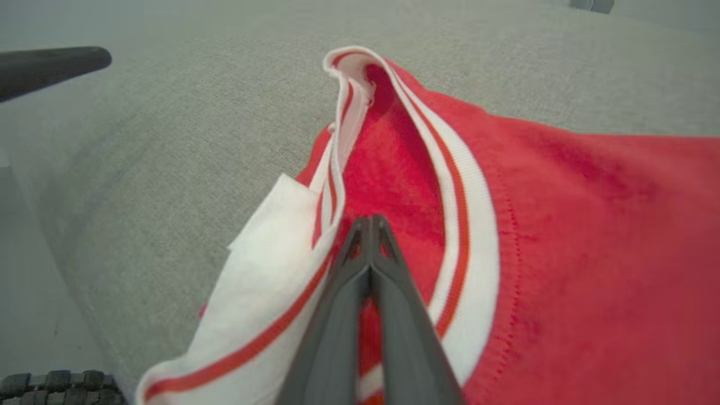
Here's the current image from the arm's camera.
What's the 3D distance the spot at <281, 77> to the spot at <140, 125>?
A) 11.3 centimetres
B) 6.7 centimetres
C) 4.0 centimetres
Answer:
A)
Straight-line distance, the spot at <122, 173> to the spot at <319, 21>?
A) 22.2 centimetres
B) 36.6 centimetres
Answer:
A)
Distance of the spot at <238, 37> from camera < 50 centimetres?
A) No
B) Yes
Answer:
B)
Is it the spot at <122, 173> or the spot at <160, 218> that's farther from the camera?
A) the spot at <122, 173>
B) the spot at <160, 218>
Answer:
A)
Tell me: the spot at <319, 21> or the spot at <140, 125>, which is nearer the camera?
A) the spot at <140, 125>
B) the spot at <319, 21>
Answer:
A)
